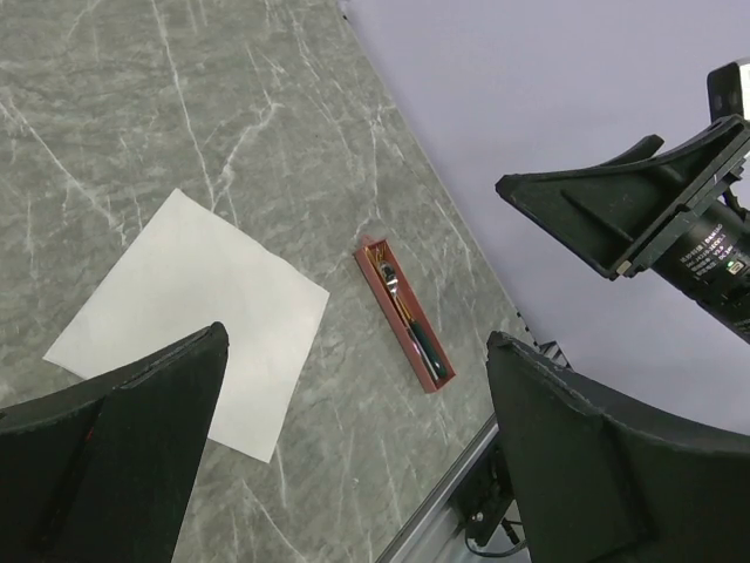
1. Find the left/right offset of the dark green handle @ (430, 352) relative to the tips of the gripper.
right: 7.6 cm
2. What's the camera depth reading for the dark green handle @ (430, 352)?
58.6 cm
